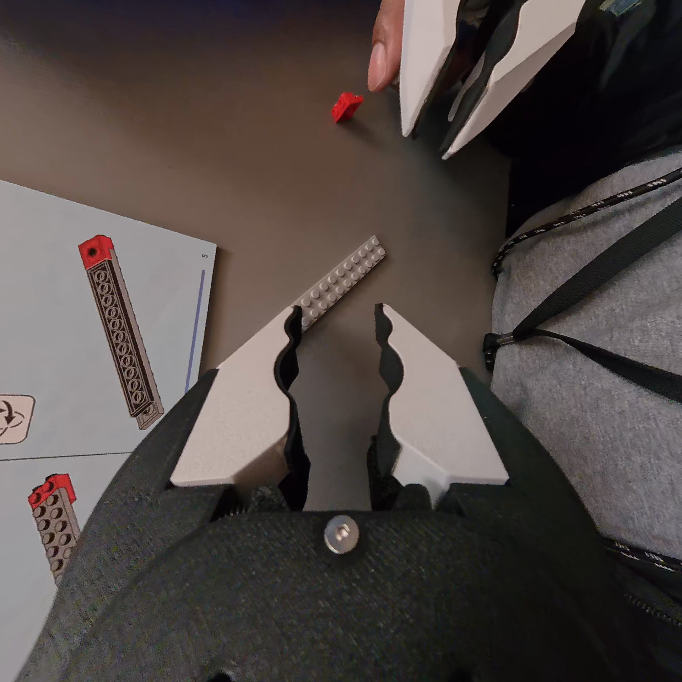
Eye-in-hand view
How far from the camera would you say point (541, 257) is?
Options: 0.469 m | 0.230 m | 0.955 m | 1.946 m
0.230 m
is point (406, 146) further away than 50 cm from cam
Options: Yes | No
No
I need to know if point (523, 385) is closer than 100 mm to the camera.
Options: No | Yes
No
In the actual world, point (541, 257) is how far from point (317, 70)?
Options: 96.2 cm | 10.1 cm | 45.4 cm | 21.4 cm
21.4 cm
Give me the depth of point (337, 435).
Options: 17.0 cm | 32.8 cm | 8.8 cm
17.0 cm
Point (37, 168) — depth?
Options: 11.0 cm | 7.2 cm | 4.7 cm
11.0 cm
